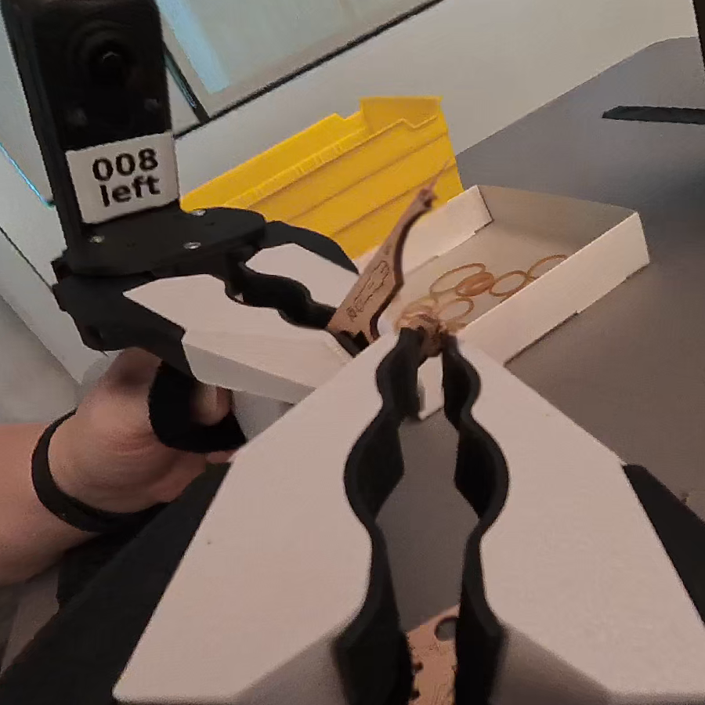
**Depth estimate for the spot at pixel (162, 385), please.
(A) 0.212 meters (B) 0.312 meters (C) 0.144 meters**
(A) 0.212 meters

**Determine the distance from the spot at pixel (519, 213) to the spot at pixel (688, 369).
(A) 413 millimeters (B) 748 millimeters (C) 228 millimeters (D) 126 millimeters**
(C) 228 millimeters

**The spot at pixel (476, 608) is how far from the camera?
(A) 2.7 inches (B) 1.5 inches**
(A) 2.7 inches

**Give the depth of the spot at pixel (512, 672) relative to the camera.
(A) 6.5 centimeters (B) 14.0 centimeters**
(A) 6.5 centimeters

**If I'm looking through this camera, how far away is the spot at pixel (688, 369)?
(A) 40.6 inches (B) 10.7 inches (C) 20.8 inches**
(B) 10.7 inches

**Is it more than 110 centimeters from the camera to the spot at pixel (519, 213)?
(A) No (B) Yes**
(A) No

